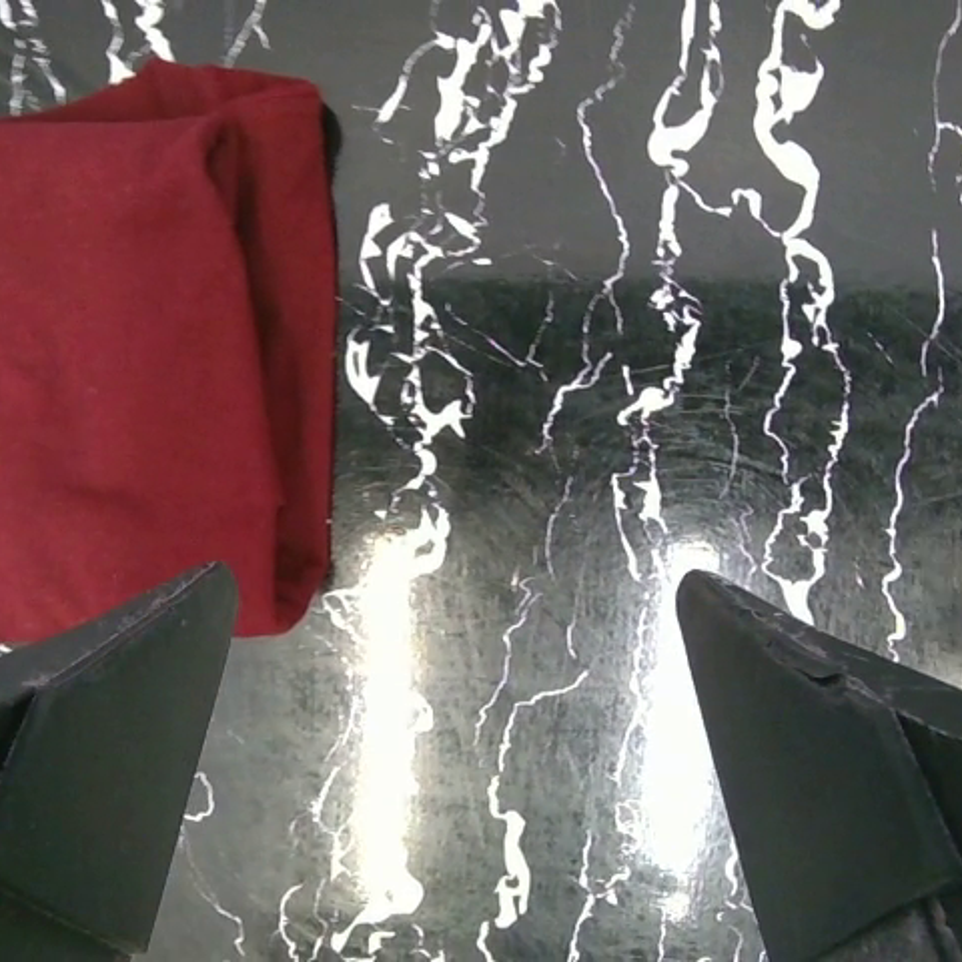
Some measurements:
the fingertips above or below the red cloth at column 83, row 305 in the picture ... below
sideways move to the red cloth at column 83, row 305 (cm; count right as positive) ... -14.2
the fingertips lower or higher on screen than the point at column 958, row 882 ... higher
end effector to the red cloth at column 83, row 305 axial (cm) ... 15.7
